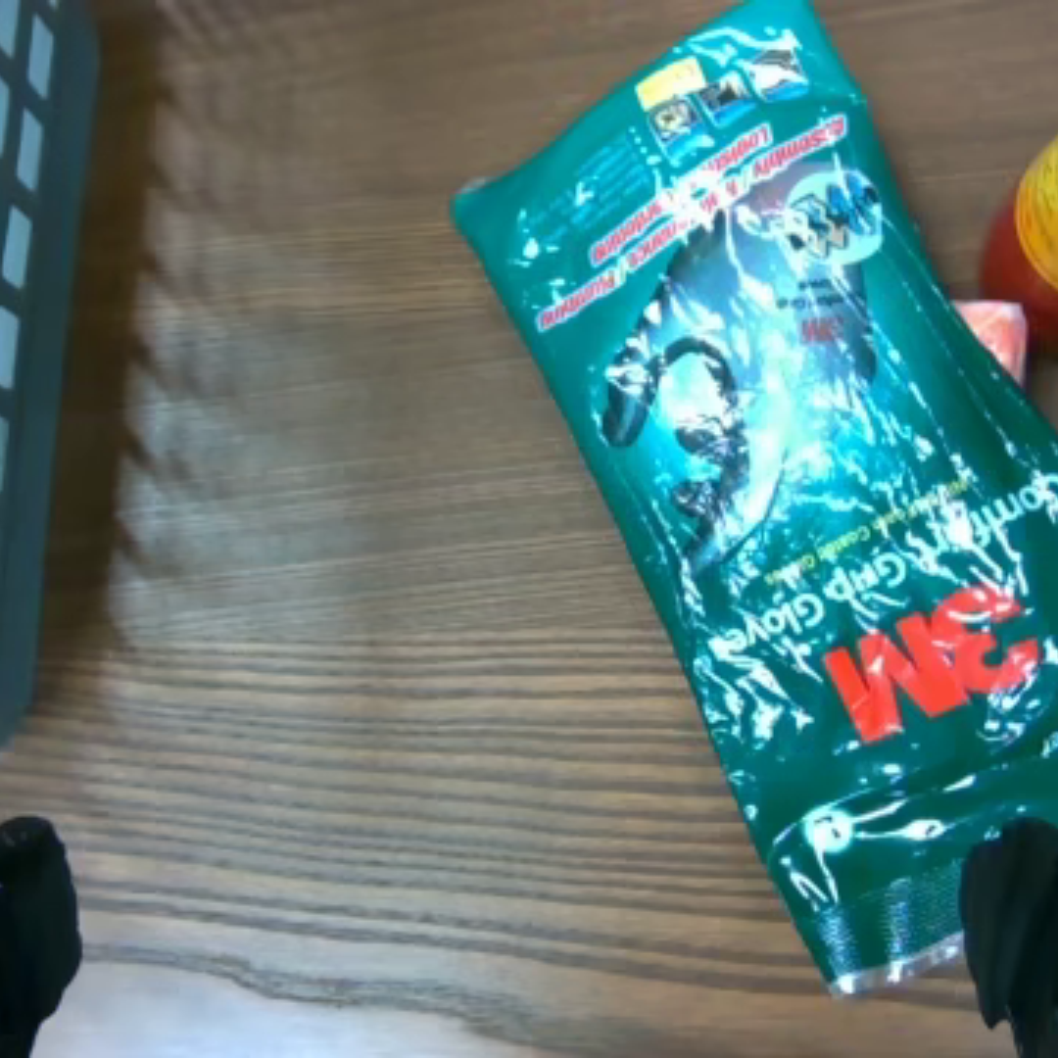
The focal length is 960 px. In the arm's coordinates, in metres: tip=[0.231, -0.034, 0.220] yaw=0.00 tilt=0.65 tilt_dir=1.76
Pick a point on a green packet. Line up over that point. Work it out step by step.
Green packet: pixel (959, 677)
Spot straight below the gripper: (626, 752)
Error right in the image: about 0.097 m
Error up in the image: about 0.024 m
Image right, in the arm's axes = (cos(yaw), sin(yaw)) = (cos(0.00), sin(0.00)) = (1.000, 0.000)
Image up, in the arm's axes = (-sin(yaw), cos(yaw)) = (0.000, 1.000)
Move = error right * image right + error up * image up = 0.097 * (1.000, 0.000) + 0.024 * (0.000, 1.000) = (0.097, 0.024) m
Goal = tip + move = (0.231, -0.034) + (0.097, 0.024) = (0.328, -0.010) m
Distance to move = sqrt(0.097^2 + 0.024^2) = 0.100 m
Lined up to begin with (within 0.02 m)? 0.100 >= 0.02, so no
